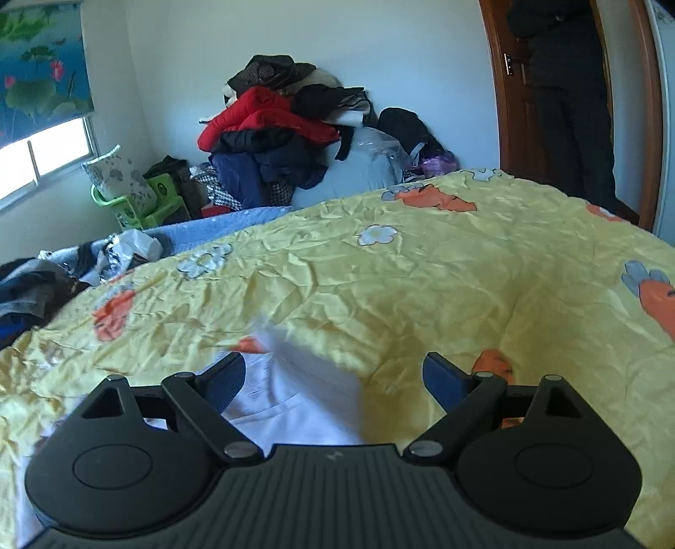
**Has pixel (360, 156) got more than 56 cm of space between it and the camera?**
Yes

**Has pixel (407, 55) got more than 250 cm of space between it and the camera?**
No

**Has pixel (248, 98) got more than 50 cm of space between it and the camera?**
Yes

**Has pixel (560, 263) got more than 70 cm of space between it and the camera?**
No

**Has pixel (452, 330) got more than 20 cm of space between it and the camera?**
Yes

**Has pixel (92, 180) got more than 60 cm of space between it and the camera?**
Yes

